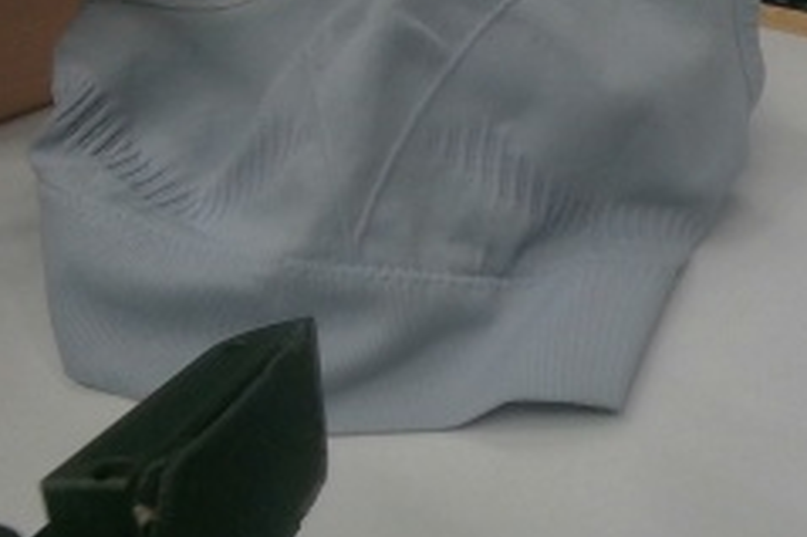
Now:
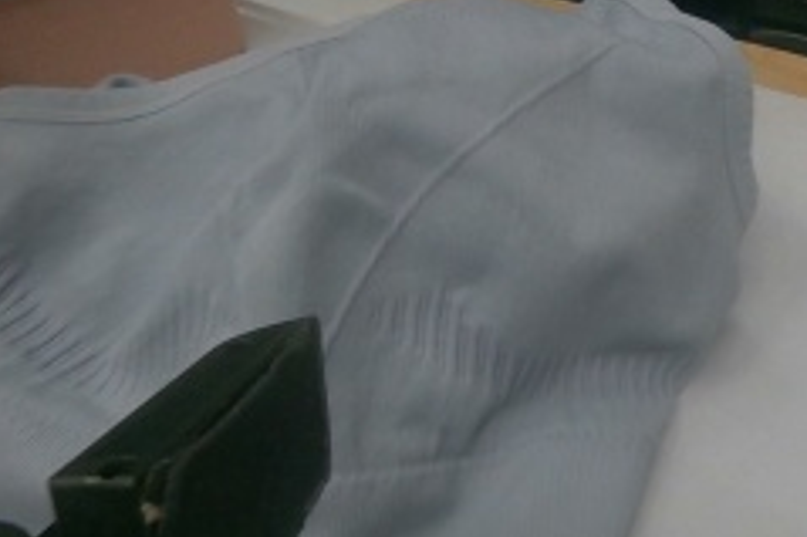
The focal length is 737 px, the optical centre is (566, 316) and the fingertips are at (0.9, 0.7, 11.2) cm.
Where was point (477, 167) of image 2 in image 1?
[522, 14]
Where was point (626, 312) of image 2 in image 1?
[648, 159]
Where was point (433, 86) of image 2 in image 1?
out of view
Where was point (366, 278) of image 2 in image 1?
[425, 108]
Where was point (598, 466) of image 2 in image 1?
[621, 293]
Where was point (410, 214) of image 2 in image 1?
[465, 52]
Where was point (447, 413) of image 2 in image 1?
[492, 231]
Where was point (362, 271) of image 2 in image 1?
[423, 102]
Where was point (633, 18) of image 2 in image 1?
out of view
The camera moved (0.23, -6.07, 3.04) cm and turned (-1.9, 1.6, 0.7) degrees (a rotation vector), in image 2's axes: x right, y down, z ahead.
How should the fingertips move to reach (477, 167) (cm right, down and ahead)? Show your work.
In image 1: (522, 14)
Lens distortion: small
Without the rotation = (522, 14) rotated by (1.9, -1.6, -0.7) degrees = (497, -15)
Disparity in y = -15 − 167 = -182 px
Pixels from centre = -15 − 316 = -331 px
Depth = (focal length × move down − pixels from centre × move ahead) ÷ disparity = (737 × (-6.07) − (-331) × 3.04) ÷ (-182) = (-4473.59 − (-1006.24)) ÷ (-182) = -3467.35 ÷ (-182) = 19.1 cm
Right of the camera = (x − centre x) × depth ÷ focal length = (477 − 566) × 19.1 ÷ 737 = -2.3 cm
Down from the camera = (y − centre y) × depth ÷ focal length = (167 − 316) × 19.1 ÷ 737 = -3.9 cm
Offset = (right, down, depth) − fingertips = (-2.3, -3.9, 19.1) − (0.9, 0.7, 11.2) = (-3.2, -4.6, 7.9) cm
Between the fingers? no
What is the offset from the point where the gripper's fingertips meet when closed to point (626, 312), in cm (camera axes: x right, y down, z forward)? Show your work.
In image 1: (648, 159)
Lens distortion: small
Without the rotation = (648, 159) rotated by (1.9, -1.6, -0.7) degrees = (626, 133)
Disparity in y = 133 − 312 = -179 px
Pixels from centre = 133 − 316 = -183 px
Depth = (focal length × move down − pixels from centre × move ahead) ÷ disparity = (737 × (-6.07) − (-183) × 3.04) ÷ (-179) = (-4473.59 − (-556.32)) ÷ (-179) = -3917.27 ÷ (-179) = 21.9 cm
Right of the camera = (x − centre x) × depth ÷ focal length = (626 − 566) × 21.9 ÷ 737 = 1.8 cm
Down from the camera = (y − centre y) × depth ÷ focal length = (312 − 316) × 21.9 ÷ 737 = -0.1 cm
Offset = (right, down, depth) − fingertips = (1.8, -0.1, 21.9) − (0.9, 0.7, 11.2) = (0.9, -0.8, 10.7) cm
Between the fingers? no
